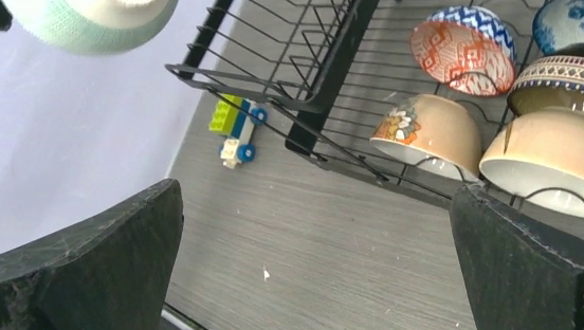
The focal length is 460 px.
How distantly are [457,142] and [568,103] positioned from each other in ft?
0.319

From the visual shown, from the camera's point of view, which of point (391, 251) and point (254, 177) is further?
point (254, 177)

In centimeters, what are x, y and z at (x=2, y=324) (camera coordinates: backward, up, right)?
(-7.0, -2.3, -4.2)

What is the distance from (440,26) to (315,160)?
0.739 ft

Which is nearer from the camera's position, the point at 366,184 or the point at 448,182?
the point at 448,182

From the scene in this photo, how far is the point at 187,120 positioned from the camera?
929mm

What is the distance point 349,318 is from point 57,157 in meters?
0.580

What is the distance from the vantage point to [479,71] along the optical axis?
1.619 ft

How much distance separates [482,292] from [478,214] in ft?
0.066

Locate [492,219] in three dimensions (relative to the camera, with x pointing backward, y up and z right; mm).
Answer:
(-111, -13, 50)

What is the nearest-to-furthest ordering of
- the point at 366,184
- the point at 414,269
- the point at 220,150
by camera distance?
1. the point at 414,269
2. the point at 366,184
3. the point at 220,150

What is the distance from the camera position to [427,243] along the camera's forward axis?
492 mm

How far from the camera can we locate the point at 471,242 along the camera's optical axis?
12.7 cm

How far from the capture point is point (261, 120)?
734 millimetres

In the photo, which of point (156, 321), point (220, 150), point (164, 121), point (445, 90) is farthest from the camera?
point (164, 121)

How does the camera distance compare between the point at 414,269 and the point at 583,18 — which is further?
the point at 414,269

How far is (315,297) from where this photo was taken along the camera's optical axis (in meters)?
0.564

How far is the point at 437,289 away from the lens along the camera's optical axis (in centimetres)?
46.9

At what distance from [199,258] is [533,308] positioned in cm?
67.8

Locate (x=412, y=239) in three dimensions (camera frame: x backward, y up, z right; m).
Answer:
(-0.507, -0.083, 0.134)

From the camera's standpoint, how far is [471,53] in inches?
19.70

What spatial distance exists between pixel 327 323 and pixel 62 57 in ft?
2.023

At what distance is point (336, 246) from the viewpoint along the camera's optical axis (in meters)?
0.569
